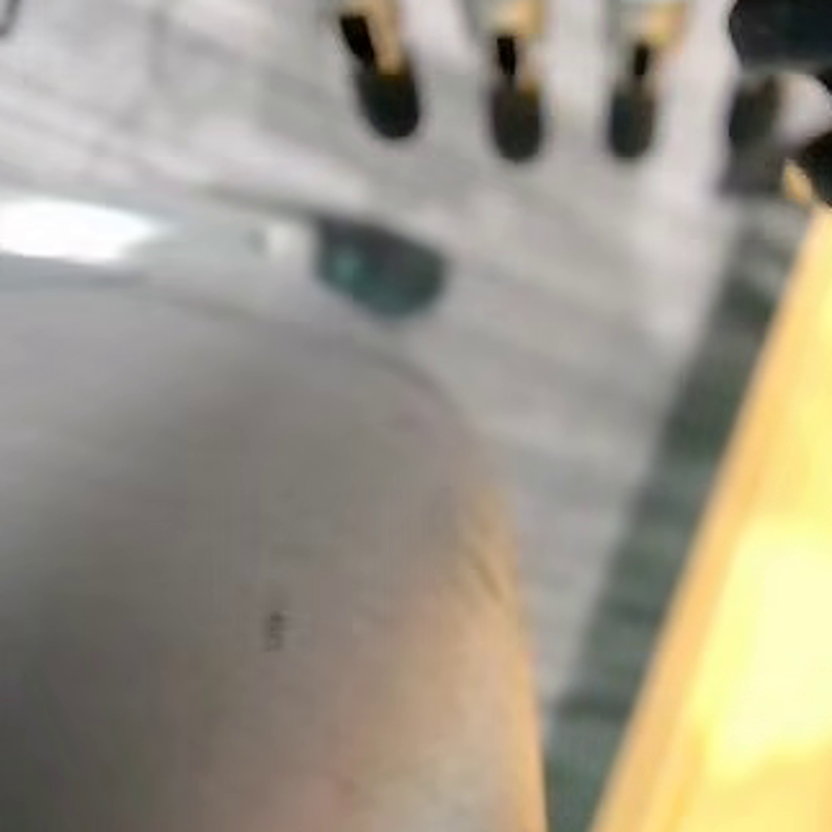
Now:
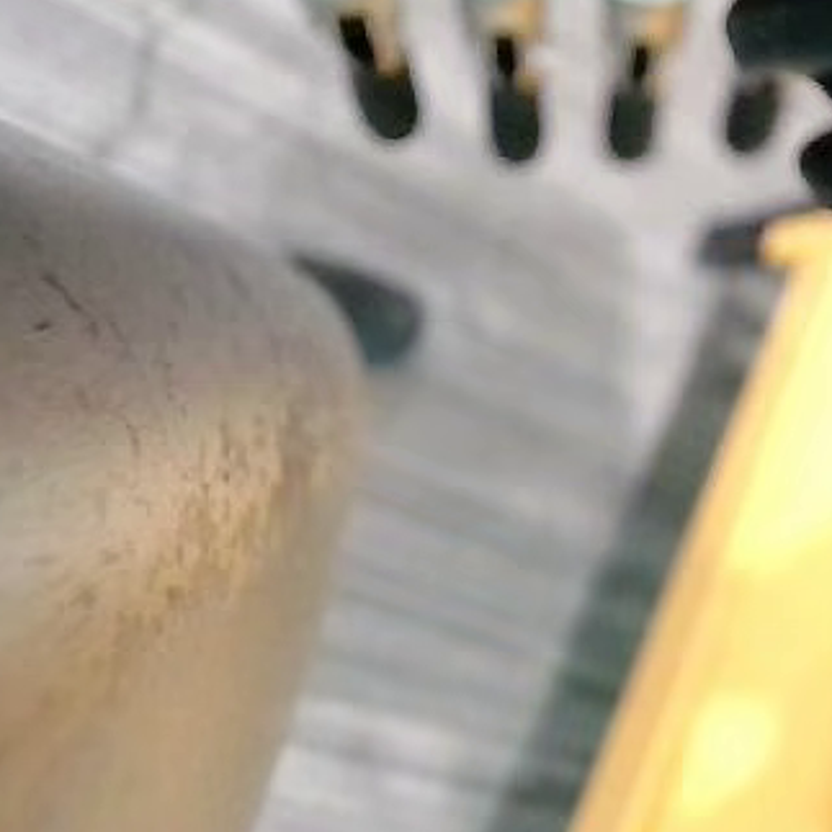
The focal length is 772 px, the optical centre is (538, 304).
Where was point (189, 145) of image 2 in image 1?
[200, 108]
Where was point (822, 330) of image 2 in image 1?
out of view
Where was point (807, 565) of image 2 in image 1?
out of view
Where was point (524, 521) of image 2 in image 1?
[558, 459]
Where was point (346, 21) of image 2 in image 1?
on the gripper
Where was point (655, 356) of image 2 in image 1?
[679, 290]
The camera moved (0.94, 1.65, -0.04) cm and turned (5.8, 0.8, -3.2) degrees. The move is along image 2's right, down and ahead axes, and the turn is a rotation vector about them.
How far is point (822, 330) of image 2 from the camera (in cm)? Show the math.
In image 1: out of view, so can't triangulate
Estimated depth ~ 49.5 cm
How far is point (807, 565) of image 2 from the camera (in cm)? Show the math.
In image 1: out of view, so can't triangulate
Estimated depth ~ 47.3 cm
